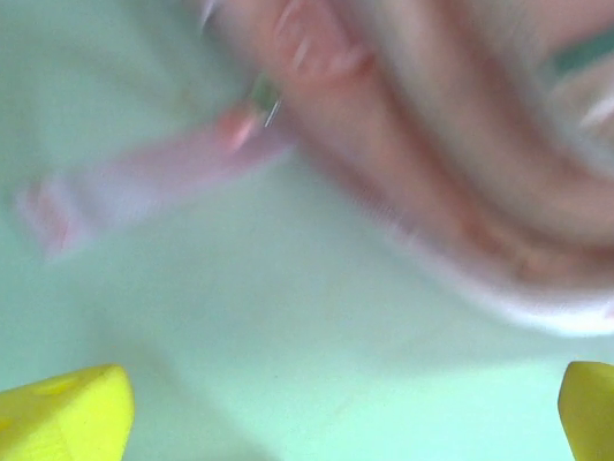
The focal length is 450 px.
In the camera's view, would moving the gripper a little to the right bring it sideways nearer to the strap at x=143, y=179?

no

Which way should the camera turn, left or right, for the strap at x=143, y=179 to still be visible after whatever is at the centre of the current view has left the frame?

left

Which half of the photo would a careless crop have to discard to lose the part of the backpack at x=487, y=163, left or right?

right

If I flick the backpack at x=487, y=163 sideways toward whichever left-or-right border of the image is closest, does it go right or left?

right

